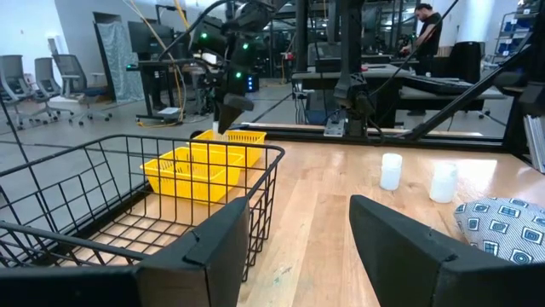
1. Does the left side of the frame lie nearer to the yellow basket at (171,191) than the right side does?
Yes.
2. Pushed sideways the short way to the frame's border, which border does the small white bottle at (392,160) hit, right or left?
Right.
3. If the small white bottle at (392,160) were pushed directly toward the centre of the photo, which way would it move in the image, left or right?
Left.
